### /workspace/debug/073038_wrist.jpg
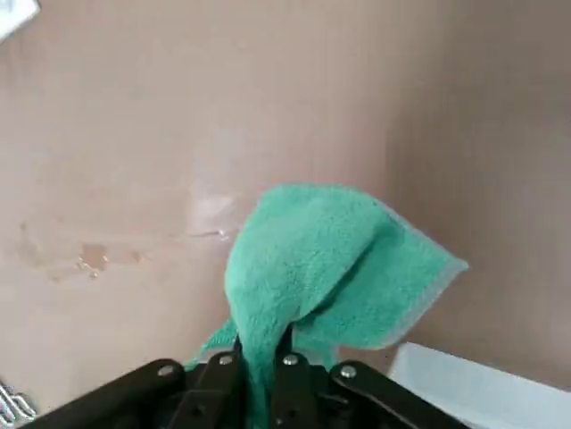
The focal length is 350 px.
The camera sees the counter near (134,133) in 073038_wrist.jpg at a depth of 0.366 m.
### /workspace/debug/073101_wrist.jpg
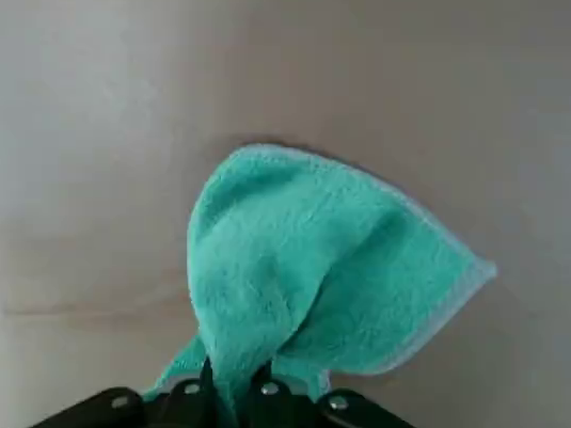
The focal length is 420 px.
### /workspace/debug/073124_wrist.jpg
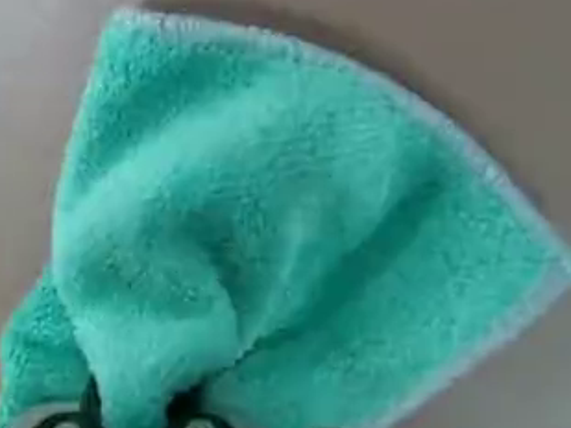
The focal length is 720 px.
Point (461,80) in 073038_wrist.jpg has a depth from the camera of 0.289 m.
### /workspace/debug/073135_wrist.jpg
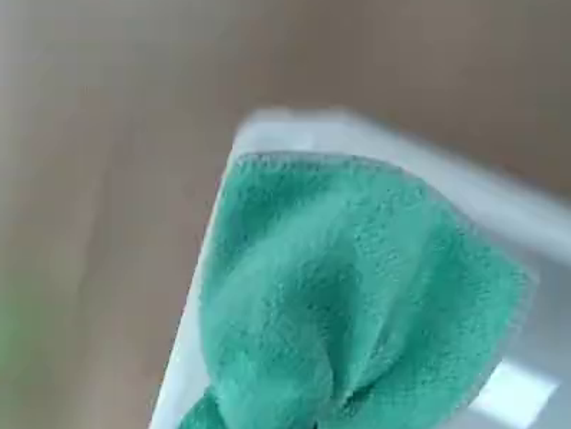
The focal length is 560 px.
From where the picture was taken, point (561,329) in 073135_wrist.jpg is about 0.287 m away.
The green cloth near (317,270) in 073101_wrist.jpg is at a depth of 0.150 m.
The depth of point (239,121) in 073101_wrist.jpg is 0.147 m.
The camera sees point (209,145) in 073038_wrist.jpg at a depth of 0.353 m.
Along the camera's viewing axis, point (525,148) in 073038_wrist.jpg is 0.293 m out.
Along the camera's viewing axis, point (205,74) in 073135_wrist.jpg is 0.304 m out.
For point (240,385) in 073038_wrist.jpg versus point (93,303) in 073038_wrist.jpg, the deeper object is point (93,303) in 073038_wrist.jpg.
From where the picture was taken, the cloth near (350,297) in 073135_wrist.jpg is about 0.168 m away.
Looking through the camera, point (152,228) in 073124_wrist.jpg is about 0.126 m away.
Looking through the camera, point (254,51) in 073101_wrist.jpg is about 0.137 m away.
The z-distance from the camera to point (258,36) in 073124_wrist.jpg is 0.131 m.
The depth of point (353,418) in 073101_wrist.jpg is 0.096 m.
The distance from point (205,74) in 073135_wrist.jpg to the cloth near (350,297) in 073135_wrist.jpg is 0.180 m.
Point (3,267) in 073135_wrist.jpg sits 0.397 m from the camera.
